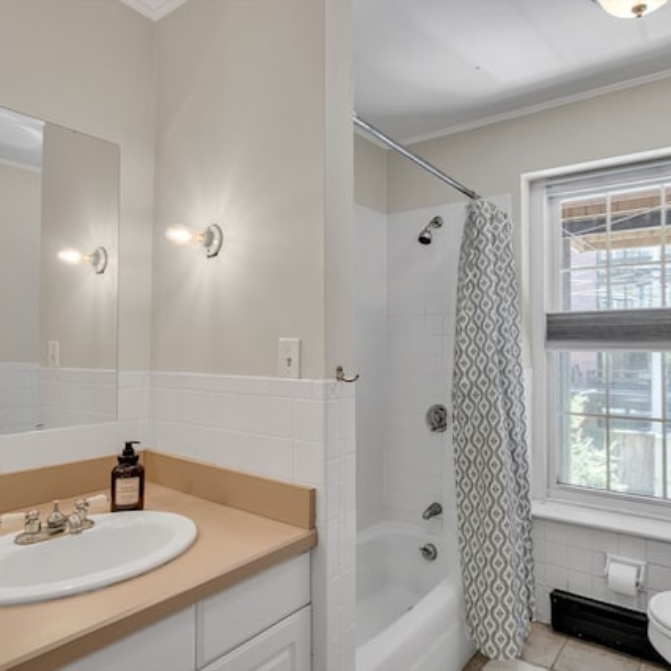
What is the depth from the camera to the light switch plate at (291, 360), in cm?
129.0
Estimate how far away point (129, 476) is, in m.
1.327
